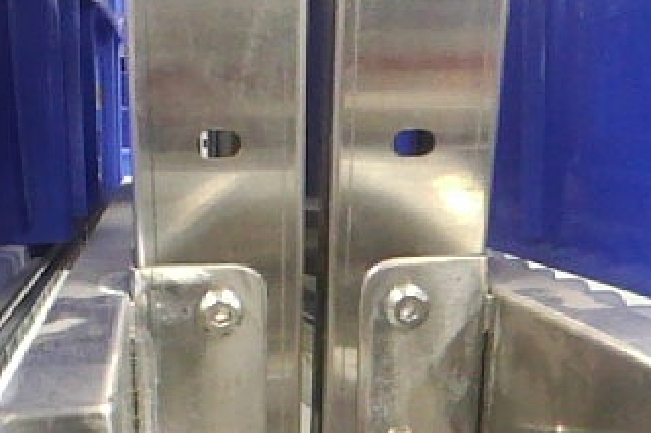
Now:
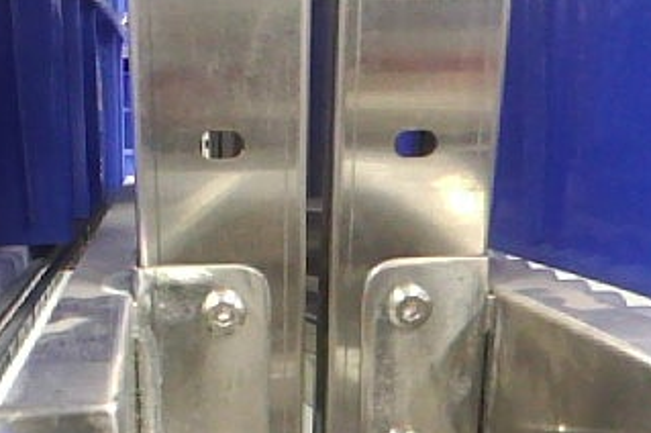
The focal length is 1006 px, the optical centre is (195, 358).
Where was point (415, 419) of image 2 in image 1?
[413, 420]
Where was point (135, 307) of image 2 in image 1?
[132, 307]
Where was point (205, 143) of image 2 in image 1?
[202, 143]
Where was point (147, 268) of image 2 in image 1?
[144, 268]
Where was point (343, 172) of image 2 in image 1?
[341, 171]
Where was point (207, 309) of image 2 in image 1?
[204, 309]
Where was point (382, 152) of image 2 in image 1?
[381, 151]
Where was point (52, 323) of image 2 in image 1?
[48, 324]
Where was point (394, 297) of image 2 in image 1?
[392, 297]
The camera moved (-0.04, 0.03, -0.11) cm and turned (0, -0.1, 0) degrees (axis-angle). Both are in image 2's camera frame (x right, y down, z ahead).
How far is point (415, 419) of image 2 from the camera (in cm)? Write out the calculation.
In image 1: (413, 420)
Lens distortion: small
With the camera's turn undone = (413, 420) rotated by (0, 0.1, 0) degrees = (415, 420)
Parallax in y = 420 − 419 = 1 px, too small to triangulate
Depth by eye ≈ 30.4 cm
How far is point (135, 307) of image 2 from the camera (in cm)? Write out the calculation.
In image 1: (132, 307)
Lens distortion: small
With the camera's turn undone = (132, 307) rotated by (0, 0.1, 0) degrees = (134, 307)
Parallax in x = 134 − 135 = -1 px, too small to triangulate
Depth by eye ≈ 27.2 cm
